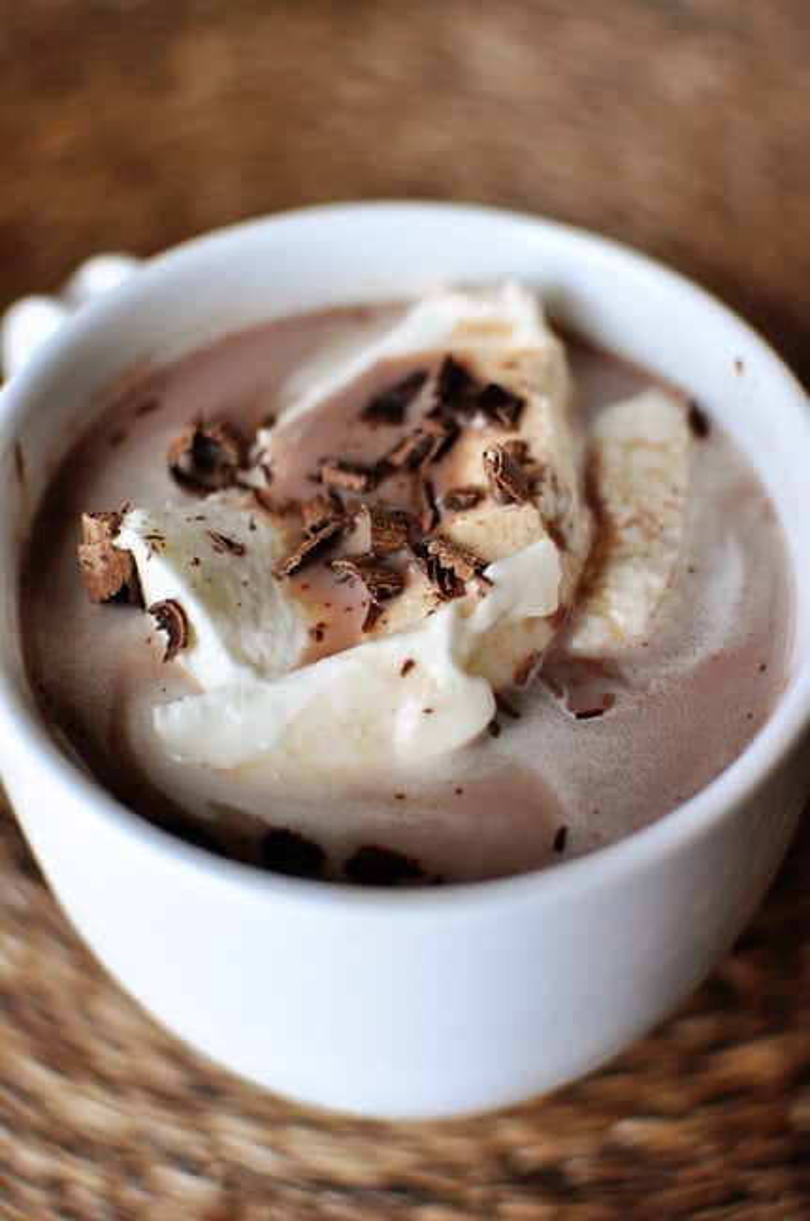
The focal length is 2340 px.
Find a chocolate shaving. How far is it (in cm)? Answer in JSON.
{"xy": [106, 560], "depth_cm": 26.0}
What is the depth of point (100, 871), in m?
0.238
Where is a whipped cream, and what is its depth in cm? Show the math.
Position in the image: (421, 630)
Edge pixels: (155, 720), (680, 404)
Apparent span = sqrt((680 - 155)^2 + (720 - 404)^2) = 613 px
Actual span ≈ 6.8 cm
Distance from the camera = focal length * actual span / apparent span = 2340 * 6.8 / 613 = 26.0 cm
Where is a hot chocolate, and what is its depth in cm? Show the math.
Position in the image: (539, 726)
Edge pixels: (31, 568), (782, 669)
Apparent span = sqrt((782 - 31)^2 + (669 - 568)^2) = 758 px
Actual span ≈ 8.4 cm
Distance from the camera = focal length * actual span / apparent span = 2340 * 8.4 / 758 = 25.9 cm
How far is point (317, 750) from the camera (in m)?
0.247
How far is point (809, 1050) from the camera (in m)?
0.282
